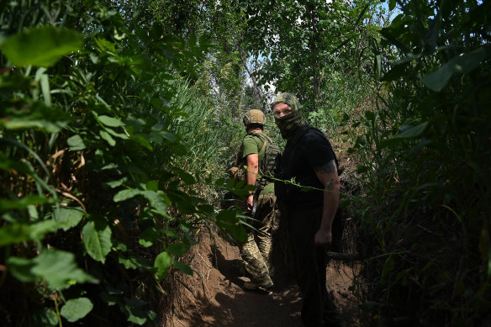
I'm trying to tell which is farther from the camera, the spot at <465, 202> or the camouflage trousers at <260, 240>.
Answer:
camouflage trousers at <260, 240>
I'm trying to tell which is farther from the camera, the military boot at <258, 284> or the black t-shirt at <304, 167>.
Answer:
military boot
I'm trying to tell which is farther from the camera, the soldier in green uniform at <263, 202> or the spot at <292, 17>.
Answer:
spot at <292, 17>
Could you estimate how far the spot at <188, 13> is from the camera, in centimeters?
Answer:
649.9
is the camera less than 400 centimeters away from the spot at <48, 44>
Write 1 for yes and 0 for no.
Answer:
1
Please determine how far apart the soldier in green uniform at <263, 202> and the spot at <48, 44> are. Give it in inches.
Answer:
127.7
